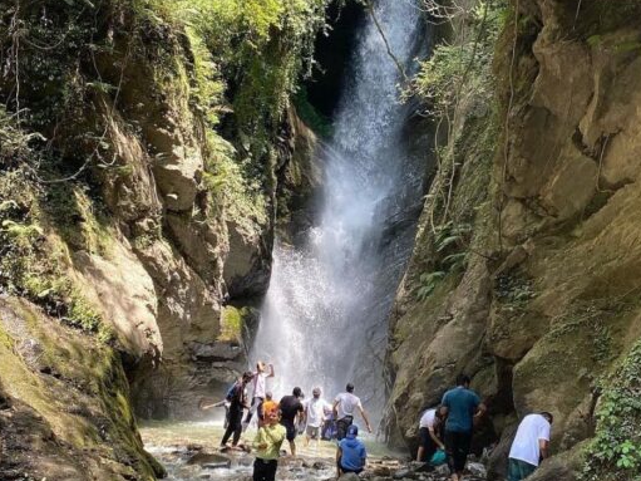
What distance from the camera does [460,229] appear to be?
53.3 feet

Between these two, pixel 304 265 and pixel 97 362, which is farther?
pixel 304 265

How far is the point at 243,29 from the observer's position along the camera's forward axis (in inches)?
784

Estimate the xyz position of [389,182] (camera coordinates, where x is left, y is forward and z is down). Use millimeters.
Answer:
(-3275, 31016, -2738)

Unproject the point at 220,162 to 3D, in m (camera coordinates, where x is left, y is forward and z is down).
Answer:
(2.61, 17.10, -2.03)

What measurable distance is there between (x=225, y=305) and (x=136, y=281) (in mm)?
10655

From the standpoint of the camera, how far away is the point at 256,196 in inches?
886

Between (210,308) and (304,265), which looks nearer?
(210,308)

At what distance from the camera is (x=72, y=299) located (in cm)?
896

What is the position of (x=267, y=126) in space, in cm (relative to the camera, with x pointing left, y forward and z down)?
(190, 2367, -412)

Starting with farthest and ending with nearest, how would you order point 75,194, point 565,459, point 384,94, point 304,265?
point 384,94 > point 304,265 > point 75,194 > point 565,459

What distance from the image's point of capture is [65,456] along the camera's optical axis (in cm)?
621

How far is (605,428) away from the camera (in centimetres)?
598

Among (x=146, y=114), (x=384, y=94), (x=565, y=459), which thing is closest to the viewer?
(x=565, y=459)

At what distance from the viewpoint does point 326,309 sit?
26.9m

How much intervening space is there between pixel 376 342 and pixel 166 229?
11.7 m

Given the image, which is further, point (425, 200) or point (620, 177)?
point (425, 200)

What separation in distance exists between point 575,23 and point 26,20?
29.1 feet

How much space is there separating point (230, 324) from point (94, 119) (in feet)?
34.9

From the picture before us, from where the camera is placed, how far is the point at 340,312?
2682 cm

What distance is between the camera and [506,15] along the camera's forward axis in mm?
13650

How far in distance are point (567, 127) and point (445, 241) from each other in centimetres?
520

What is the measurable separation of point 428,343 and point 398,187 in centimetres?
1607
